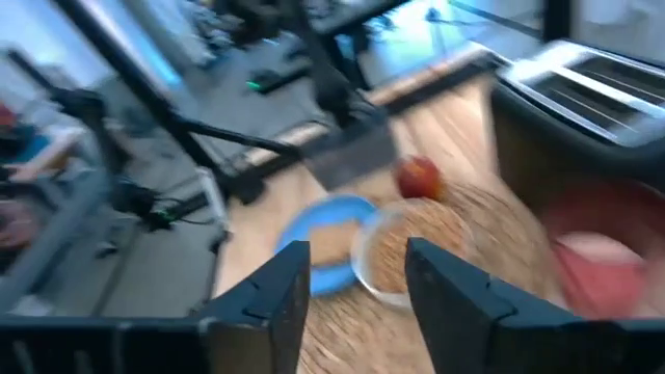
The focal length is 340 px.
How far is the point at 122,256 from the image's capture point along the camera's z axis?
2.745 meters

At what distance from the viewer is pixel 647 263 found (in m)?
0.297

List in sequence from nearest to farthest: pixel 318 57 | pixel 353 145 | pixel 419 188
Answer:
1. pixel 419 188
2. pixel 353 145
3. pixel 318 57

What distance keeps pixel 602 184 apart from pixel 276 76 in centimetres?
116.5

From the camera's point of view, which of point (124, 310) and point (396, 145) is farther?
point (124, 310)

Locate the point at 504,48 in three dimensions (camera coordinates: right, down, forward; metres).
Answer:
(1.257, -1.024, 2.413)

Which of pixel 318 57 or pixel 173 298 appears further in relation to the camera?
pixel 173 298

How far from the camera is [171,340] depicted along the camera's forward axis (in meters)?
0.036

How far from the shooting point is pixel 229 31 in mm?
440

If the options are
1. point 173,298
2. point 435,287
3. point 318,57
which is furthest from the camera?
point 173,298

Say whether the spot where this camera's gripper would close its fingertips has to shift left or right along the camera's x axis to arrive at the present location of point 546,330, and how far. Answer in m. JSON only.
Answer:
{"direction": "right", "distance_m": 0.022}

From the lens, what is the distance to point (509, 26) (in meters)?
2.619

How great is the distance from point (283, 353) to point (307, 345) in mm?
444

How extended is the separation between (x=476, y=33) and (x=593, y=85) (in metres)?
2.837

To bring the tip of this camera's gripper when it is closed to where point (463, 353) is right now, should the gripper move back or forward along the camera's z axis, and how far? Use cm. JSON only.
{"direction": "back", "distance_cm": 3.5}

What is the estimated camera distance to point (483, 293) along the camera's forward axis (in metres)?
0.069

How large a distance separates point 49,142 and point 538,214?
2.538m

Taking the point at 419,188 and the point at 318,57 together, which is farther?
the point at 318,57

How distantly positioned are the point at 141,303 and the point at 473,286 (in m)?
2.538

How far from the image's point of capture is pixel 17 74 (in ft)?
10.464

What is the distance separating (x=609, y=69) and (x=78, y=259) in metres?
3.399

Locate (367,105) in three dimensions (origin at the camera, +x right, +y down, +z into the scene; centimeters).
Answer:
(8.8, -20.0, 79.5)

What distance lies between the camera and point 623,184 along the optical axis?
0.294 meters

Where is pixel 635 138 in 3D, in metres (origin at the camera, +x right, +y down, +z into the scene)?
(0.266, -0.045, 0.291)

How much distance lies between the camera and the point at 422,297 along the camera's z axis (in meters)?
0.096

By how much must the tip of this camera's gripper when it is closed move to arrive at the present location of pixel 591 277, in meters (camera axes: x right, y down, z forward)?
(0.236, 0.064, 0.206)

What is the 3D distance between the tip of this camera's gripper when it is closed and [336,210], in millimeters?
514
